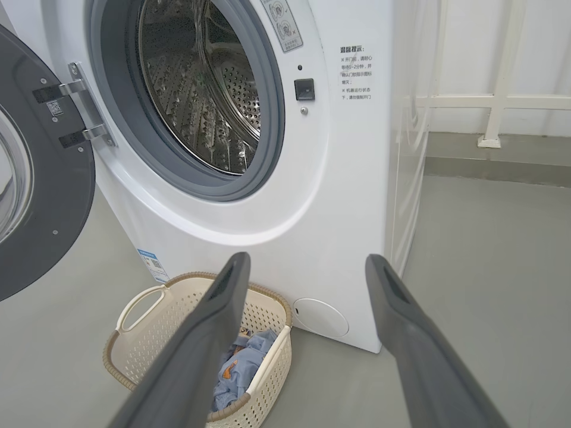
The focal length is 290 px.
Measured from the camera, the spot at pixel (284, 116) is 35 centimeters away.
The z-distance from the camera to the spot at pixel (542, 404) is 41 centimeters.
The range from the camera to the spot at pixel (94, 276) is 85 centimeters.
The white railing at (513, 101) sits 86 centimeters from the camera.
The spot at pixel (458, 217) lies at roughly 80 centimeters from the camera.
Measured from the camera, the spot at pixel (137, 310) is 75 centimeters away.
